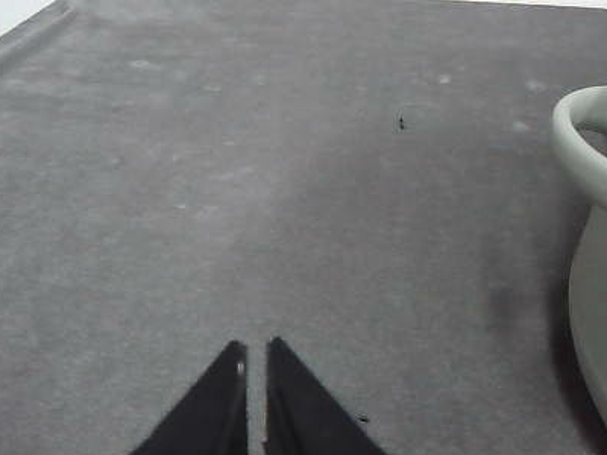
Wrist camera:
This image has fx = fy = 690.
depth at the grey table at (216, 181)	41 cm
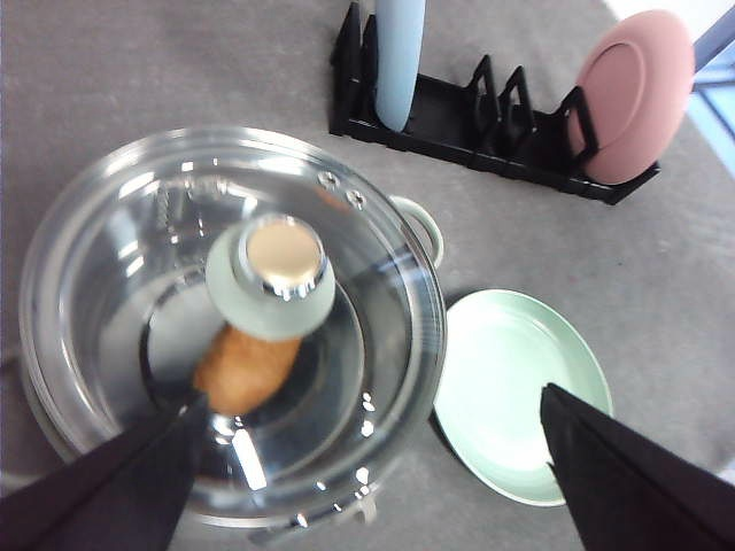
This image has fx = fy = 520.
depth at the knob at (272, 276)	26 cm
